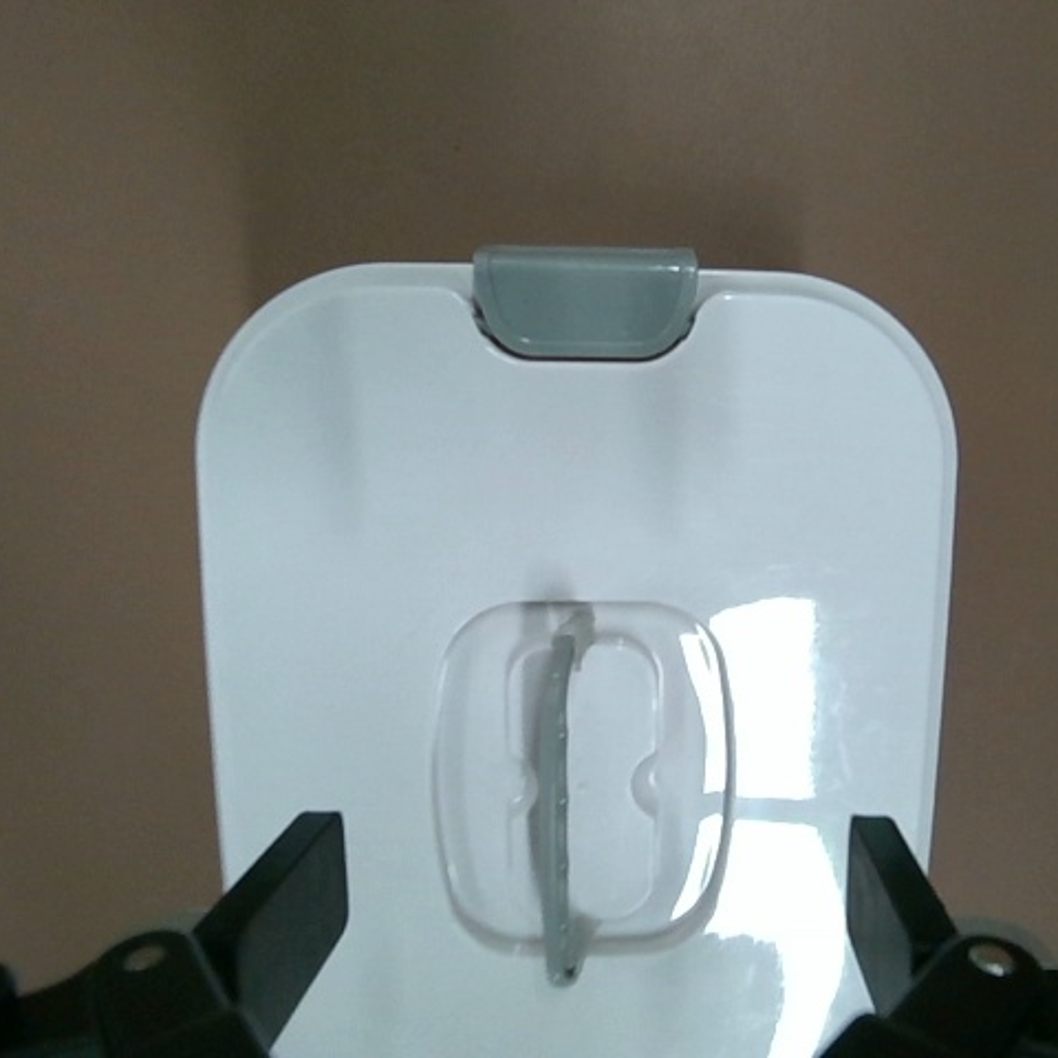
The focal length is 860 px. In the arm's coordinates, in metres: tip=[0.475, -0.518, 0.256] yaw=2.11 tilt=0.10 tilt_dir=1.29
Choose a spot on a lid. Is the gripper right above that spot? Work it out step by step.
Lid: at (583, 618)
Going straight down, the gripper lands at: (595, 682)
Offset right in the image: about -0.002 m
Offset up in the image: about 0.021 m
Image right, in the arm's axes = (cos(yaw), sin(yaw)) = (cos(2.11), sin(2.11)) = (-0.513, 0.858)
Image up, in the arm's axes = (-sin(yaw), cos(yaw)) = (-0.858, -0.513)
Move = offset right * image right + offset up * image up = -0.002 * (-0.513, 0.858) + 0.021 * (-0.858, -0.513) = (-0.017, -0.012) m
Goal = tip + move = (0.475, -0.518) + (-0.017, -0.012) = (0.458, -0.530) m
Distance to move = sqrt((-0.017)^2 + (-0.012)^2) = 0.021 m
Lined up (within 0.02 m)? 0.021 >= 0.02, so no
